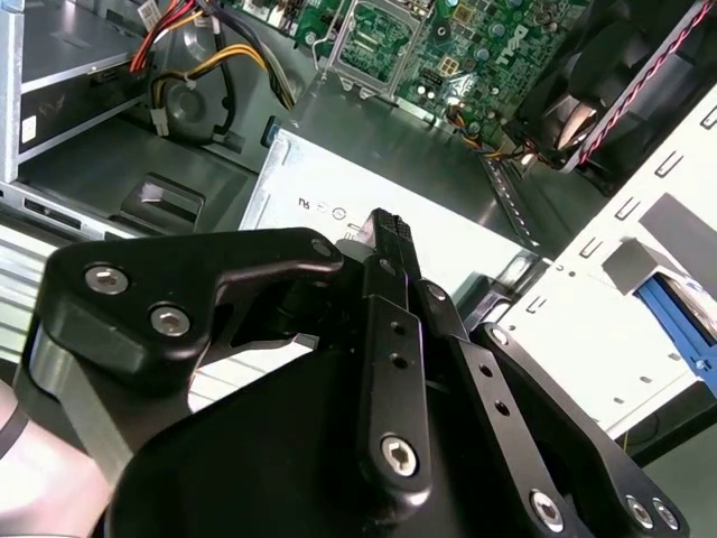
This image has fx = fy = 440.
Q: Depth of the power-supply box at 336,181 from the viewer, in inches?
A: about 8.0 inches
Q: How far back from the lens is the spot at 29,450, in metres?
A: about 0.381 metres
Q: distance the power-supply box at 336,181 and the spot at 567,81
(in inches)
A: about 5.7 inches
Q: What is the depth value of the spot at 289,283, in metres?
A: about 0.108 metres
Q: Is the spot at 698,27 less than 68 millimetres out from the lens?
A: no
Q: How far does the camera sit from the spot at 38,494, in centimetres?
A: about 37.4 centimetres
